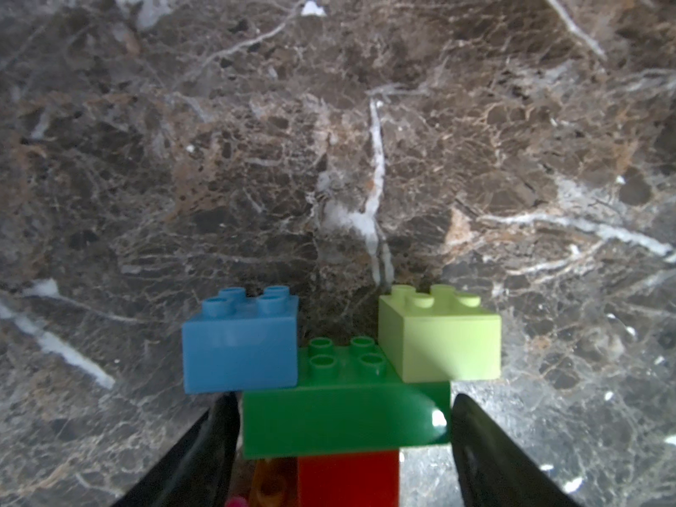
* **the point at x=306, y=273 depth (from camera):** 11.5 cm.
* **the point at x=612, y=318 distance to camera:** 12.9 cm.
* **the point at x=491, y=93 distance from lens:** 11.9 cm.
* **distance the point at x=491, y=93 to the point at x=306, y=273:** 10.6 cm.
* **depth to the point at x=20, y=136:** 10.3 cm.
